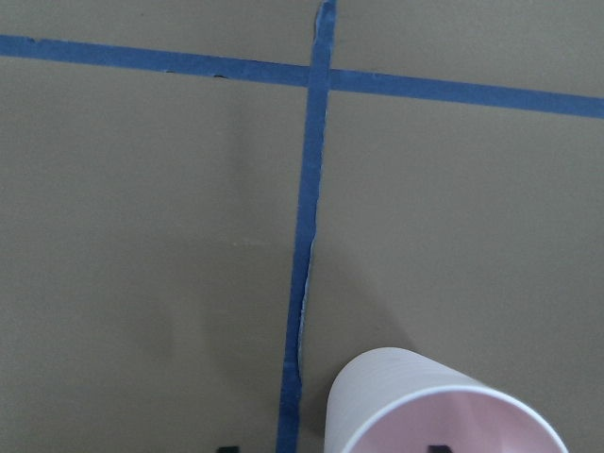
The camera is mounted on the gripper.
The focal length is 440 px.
Say how far the spot at x=102, y=411 is from the spot at x=260, y=209. Report lengths in inches. Just the number. 4.7
Please compute the straight-line distance between the spot at x=128, y=266 and the spot at x=545, y=234. Report lengths in inches. Just the number. 7.9
The spot at x=167, y=107 is how far from the spot at x=316, y=182 (inches)? Just the number. 3.1
Tell me the distance from the viewpoint to the spot at x=128, y=266. Report lengths in inches. Just the number. 8.1
How far does the camera sit from the spot at x=452, y=51 (inches)? Just the number. 8.4
Looking at this photo, what's the depth of the spot at x=167, y=107 (inches)? Just the number. 8.2
Could you estimate how far the spot at x=316, y=182 is from the camera (inches)? Just the number. 8.3
Find the distance between the spot at x=102, y=411 and the camera. Report lengths in inches. Just the number. 8.1
